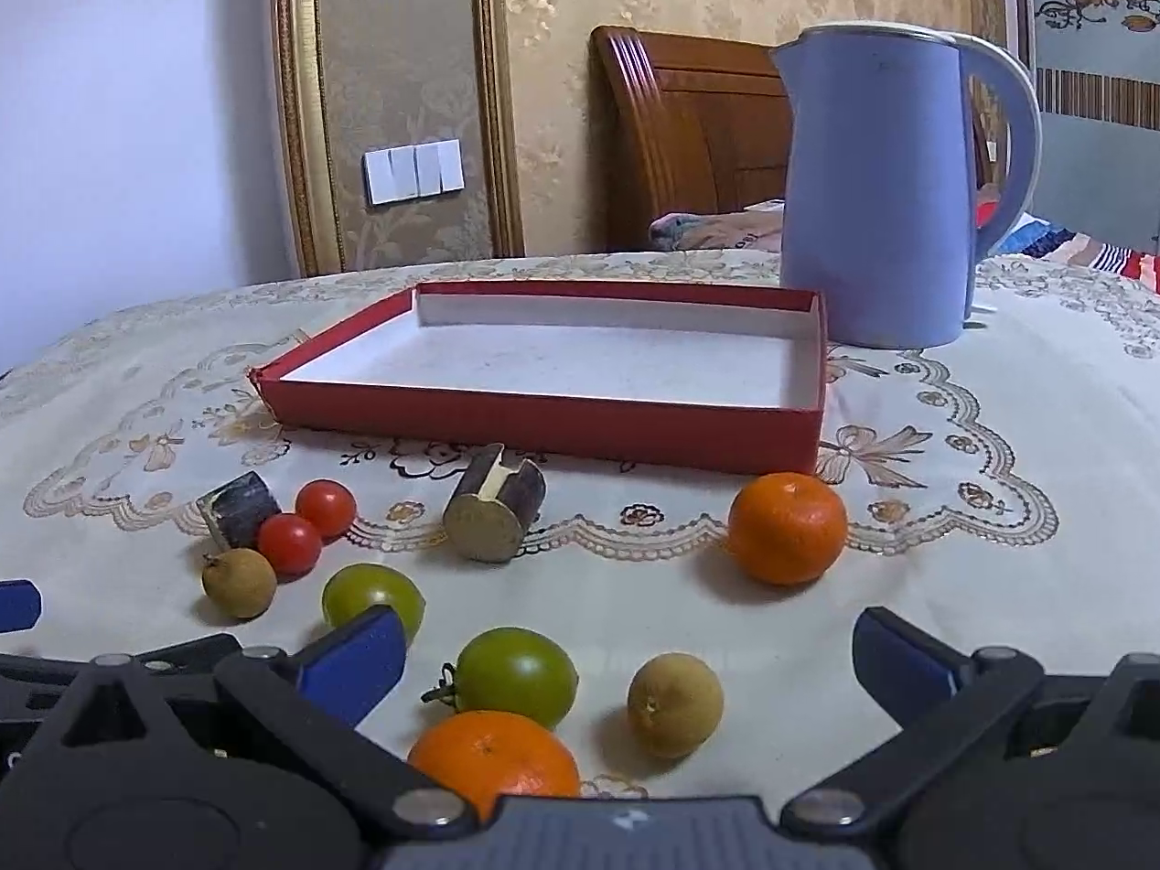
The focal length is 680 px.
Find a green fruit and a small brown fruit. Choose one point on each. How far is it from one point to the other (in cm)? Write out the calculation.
Green fruit: at (360, 585), depth ~ 21.2 cm
Small brown fruit: at (675, 697), depth ~ 17.4 cm
Difference across the image ~ 10.4 cm
Depth difference = 21.2 - 17.4 = 3.8 cm
Distance = sqrt(difference across the image**2 + depth difference**2) = sqrt(10.4**2 + 3.8**2) = 11.1 cm
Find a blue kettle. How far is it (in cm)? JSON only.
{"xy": [878, 234], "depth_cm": 43.9}
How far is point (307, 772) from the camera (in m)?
0.061
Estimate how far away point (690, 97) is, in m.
1.337
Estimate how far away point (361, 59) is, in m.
0.925
